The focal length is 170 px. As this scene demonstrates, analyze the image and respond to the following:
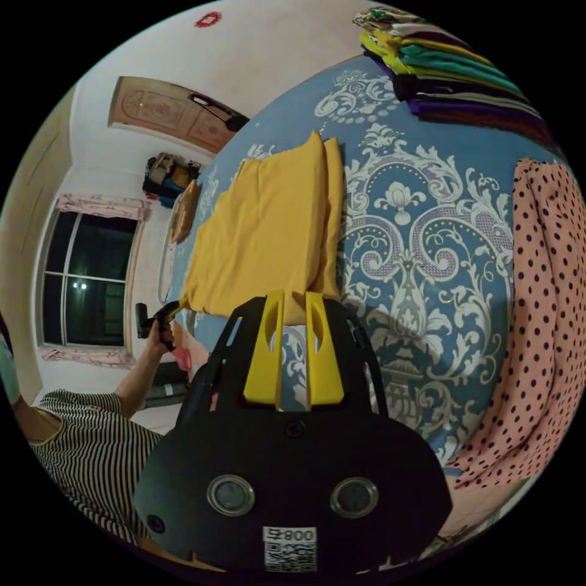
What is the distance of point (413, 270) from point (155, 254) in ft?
14.845

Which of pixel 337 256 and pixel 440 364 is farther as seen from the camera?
pixel 337 256

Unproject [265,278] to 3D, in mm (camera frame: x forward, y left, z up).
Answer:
(376, 68, 43)

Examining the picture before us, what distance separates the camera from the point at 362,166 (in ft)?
0.821

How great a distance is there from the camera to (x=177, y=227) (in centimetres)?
109.6

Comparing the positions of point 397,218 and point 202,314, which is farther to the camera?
point 202,314

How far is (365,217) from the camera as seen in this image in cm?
25.2

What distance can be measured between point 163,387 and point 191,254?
3.613 metres

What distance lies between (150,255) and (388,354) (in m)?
4.533

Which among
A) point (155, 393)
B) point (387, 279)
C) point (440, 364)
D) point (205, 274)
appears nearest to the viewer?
point (440, 364)

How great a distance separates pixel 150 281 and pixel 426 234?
176.40 inches

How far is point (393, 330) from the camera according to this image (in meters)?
0.213

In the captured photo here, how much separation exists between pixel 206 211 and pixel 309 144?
2.636 ft

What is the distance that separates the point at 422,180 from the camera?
0.184m

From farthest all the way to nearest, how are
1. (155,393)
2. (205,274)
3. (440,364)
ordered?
(155,393) → (205,274) → (440,364)

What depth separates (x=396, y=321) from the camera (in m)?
0.212

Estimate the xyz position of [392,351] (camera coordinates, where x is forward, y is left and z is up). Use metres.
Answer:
(0.209, -0.134, -0.075)

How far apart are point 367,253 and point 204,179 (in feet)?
4.602

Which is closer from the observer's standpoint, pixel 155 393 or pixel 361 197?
pixel 361 197

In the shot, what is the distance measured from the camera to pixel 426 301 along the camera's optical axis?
185mm

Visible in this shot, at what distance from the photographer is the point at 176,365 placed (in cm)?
317.1

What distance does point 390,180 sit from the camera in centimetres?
22.0

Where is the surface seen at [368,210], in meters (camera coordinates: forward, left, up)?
(0.248, -0.120, 0.144)
